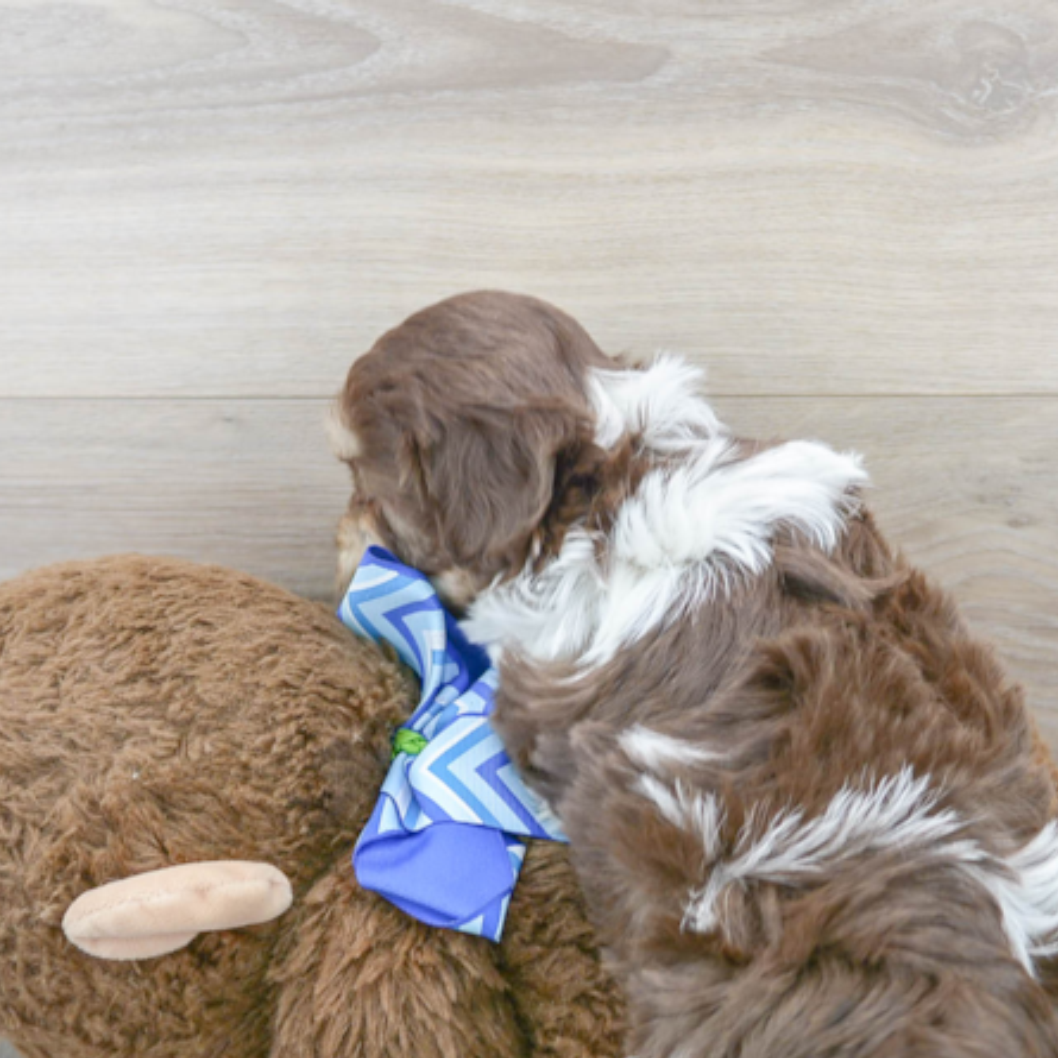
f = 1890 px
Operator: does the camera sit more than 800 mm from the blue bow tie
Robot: No.
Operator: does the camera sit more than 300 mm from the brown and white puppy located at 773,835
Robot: Yes.
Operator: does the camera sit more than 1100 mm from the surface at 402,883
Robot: No.
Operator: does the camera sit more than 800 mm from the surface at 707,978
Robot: No.
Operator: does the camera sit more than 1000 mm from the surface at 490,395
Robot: No.
